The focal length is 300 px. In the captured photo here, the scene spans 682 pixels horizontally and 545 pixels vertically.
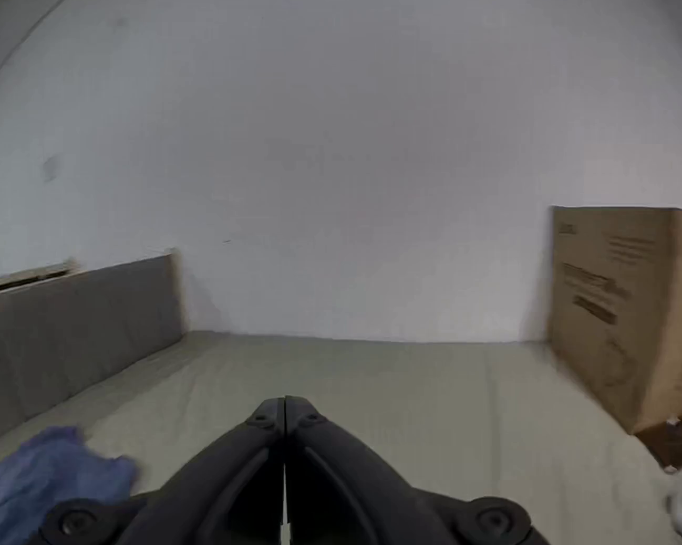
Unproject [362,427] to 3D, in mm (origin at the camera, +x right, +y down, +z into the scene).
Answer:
(58, 336, 601)

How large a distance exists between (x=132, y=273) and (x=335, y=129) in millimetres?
871

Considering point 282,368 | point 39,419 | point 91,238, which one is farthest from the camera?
point 91,238

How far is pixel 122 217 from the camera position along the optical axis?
3.712 feet

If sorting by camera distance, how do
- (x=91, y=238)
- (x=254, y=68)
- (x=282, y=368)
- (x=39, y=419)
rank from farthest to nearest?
(x=91, y=238) > (x=254, y=68) > (x=282, y=368) > (x=39, y=419)

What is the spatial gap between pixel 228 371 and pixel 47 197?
64.15 inches

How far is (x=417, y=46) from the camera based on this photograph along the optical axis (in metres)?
0.88

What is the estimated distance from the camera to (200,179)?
41.66 inches

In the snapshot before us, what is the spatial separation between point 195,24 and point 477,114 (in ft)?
4.04

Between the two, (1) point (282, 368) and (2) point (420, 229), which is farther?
(2) point (420, 229)

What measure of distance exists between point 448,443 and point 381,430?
0.486ft

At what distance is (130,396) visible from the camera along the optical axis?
621 mm

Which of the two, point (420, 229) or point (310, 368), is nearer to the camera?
point (310, 368)

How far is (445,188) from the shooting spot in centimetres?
96.8

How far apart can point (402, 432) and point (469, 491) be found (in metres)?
0.20

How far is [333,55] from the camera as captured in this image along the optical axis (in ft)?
3.12

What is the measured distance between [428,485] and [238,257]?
40.81 inches

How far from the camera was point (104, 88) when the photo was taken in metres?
1.05

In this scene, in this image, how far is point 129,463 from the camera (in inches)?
15.52

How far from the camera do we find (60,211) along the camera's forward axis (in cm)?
115.0

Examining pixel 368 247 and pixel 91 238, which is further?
pixel 91 238

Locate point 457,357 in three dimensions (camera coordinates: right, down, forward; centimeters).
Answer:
(39.5, 27.4, 93.3)

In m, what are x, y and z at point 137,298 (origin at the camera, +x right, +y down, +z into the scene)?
(-0.671, 0.086, 0.833)
